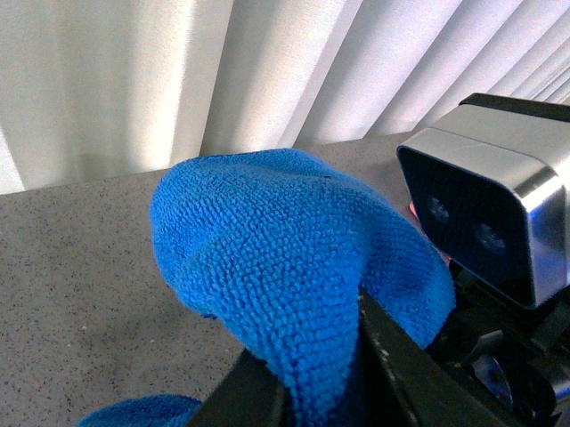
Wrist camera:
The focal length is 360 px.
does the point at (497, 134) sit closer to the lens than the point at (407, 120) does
Yep

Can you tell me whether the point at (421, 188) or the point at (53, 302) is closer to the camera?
The point at (421, 188)

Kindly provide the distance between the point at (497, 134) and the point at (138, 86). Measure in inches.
13.7in

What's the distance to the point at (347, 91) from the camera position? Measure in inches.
21.5in

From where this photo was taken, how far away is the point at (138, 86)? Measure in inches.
13.9in

